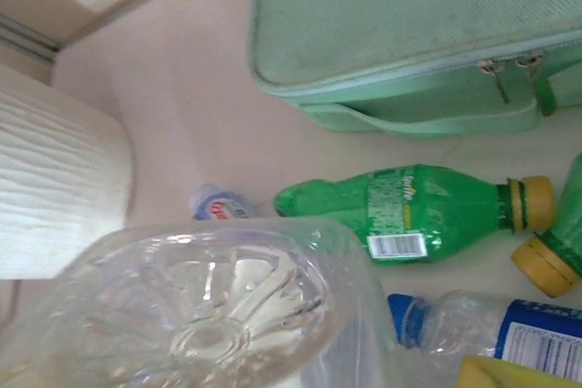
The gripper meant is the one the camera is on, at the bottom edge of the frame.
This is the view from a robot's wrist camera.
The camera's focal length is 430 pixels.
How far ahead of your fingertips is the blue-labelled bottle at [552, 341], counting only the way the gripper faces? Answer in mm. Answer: 81mm
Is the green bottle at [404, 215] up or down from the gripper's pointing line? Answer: Down
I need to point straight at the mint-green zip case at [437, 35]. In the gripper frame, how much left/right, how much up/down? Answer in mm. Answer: Right: 81mm, up: 59mm
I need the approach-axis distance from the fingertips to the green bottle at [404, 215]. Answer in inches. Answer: 5.8in
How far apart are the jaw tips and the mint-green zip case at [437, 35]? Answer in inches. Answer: 7.6in
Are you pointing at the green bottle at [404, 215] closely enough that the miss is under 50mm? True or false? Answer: False
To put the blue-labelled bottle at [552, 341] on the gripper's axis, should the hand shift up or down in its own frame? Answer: Down
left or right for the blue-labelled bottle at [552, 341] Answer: Right
